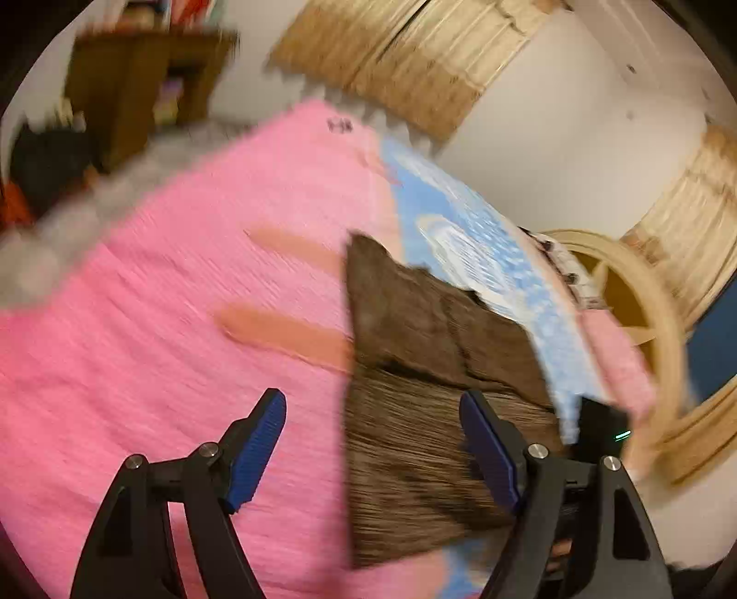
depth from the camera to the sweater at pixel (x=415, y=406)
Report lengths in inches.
10in
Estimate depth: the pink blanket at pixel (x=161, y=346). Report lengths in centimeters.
16cm
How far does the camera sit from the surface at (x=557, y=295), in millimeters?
1000mm
